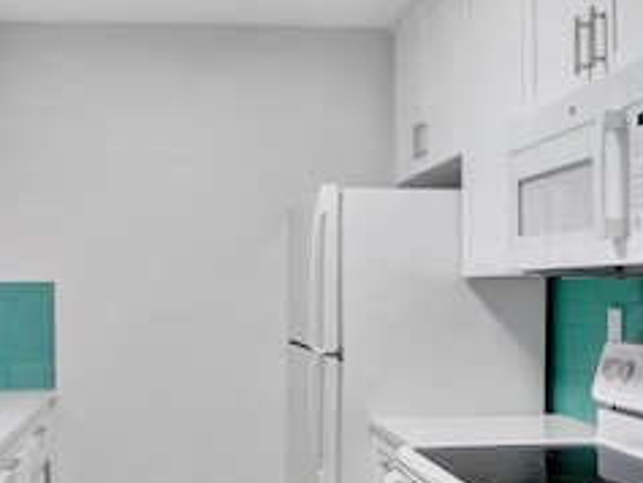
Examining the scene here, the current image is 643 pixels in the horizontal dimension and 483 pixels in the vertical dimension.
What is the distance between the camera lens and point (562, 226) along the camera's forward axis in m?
2.07

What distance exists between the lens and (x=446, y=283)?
9.20 feet

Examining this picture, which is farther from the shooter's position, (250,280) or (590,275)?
(250,280)

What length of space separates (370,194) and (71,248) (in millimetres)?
1411

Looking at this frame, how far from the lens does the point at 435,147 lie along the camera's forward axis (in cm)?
313

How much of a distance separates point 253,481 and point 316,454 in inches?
32.0

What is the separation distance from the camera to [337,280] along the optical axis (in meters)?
2.74

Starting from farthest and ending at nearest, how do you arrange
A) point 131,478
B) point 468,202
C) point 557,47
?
point 131,478 > point 468,202 > point 557,47

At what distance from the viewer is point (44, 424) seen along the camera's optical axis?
3175 millimetres

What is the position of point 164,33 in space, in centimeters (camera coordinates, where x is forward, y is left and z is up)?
(365, 67, 86)

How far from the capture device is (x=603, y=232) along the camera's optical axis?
5.97 ft

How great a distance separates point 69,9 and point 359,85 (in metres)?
1.23

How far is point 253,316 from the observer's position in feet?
11.9

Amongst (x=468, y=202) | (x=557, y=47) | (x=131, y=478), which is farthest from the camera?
(x=131, y=478)

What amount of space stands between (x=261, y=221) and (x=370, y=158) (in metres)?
0.53

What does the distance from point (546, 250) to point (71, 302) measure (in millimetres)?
2091

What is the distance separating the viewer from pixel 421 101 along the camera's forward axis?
3.33 m

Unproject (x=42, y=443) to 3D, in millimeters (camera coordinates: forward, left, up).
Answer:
(3099, 1045, -755)

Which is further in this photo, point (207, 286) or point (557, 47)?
point (207, 286)

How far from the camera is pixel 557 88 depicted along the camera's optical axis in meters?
2.23

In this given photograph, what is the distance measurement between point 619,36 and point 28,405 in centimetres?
217

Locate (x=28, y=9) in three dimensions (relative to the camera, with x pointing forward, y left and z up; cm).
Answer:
(335, 115, 90)

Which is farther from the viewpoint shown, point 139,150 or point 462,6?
point 139,150
